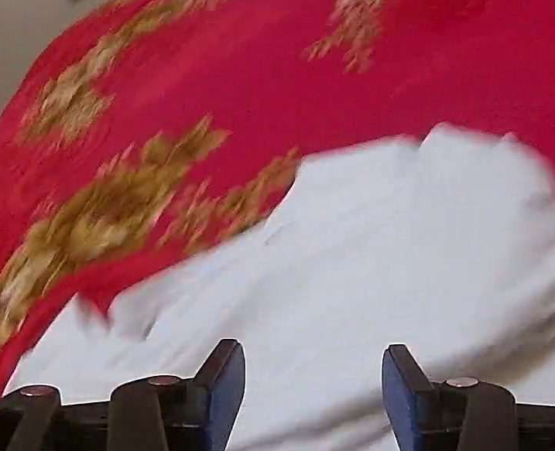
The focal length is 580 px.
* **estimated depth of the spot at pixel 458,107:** 0.426 metres
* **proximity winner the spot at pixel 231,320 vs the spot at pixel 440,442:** the spot at pixel 440,442
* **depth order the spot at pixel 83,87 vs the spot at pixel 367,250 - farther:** the spot at pixel 83,87
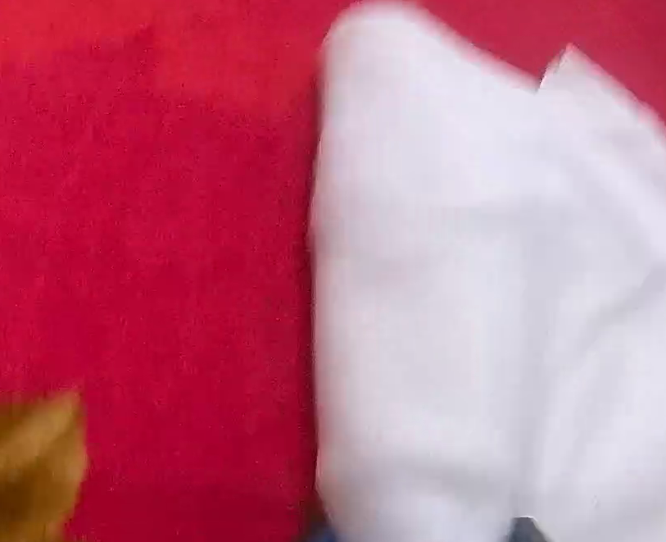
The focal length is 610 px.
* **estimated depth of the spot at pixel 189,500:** 0.151 metres
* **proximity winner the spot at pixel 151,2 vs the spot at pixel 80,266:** the spot at pixel 80,266
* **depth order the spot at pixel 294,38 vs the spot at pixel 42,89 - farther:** the spot at pixel 294,38
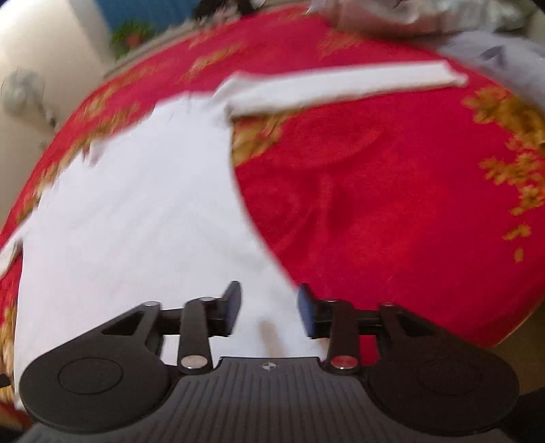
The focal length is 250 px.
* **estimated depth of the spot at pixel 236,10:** 1.443 metres
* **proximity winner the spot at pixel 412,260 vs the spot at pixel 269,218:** the spot at pixel 412,260
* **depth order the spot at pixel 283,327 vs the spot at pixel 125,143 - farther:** the spot at pixel 125,143
